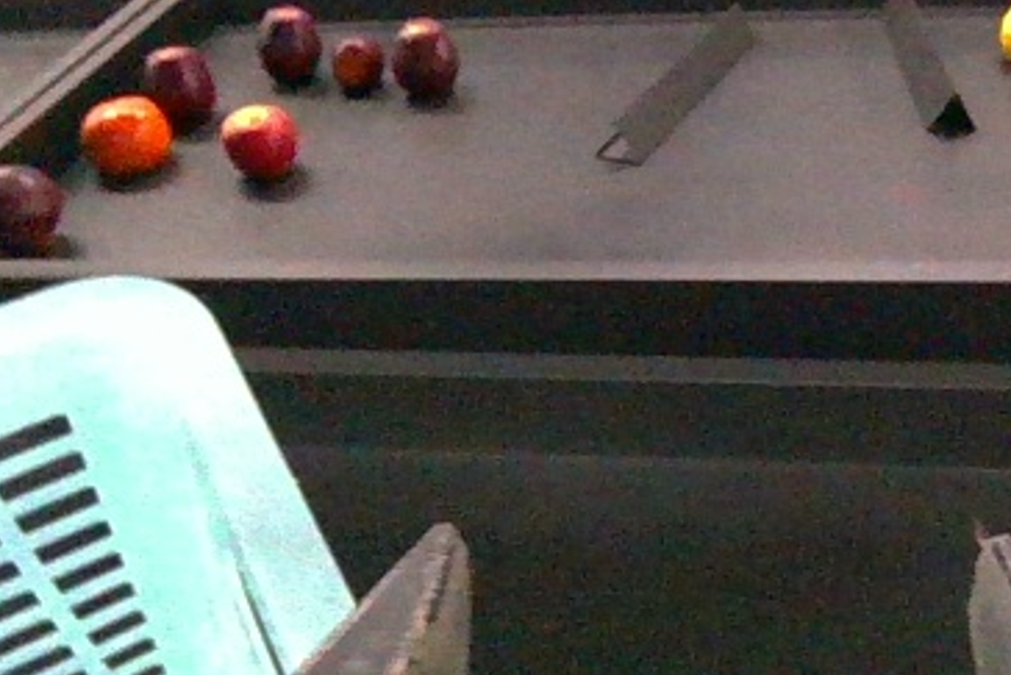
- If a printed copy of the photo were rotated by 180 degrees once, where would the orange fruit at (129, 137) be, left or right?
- right
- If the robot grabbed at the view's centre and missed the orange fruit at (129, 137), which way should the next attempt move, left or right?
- left
